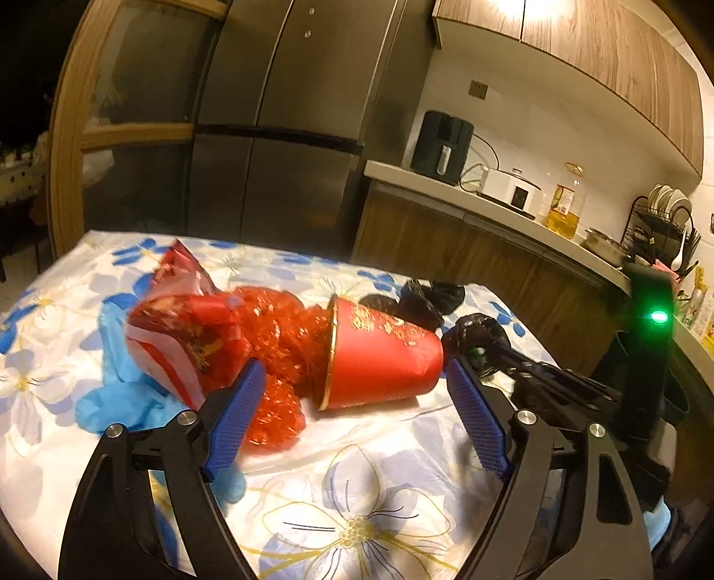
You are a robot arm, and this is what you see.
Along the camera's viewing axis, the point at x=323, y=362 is 165 millimetres out.
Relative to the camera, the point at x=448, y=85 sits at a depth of 1030 millimetres.
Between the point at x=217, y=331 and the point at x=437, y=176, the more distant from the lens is the point at x=437, y=176.
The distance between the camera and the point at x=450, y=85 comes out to 1028 millimetres.
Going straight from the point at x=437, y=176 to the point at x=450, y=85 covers 581 millimetres.
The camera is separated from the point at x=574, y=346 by 786 millimetres.
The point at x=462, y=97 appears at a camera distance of 1035 millimetres.
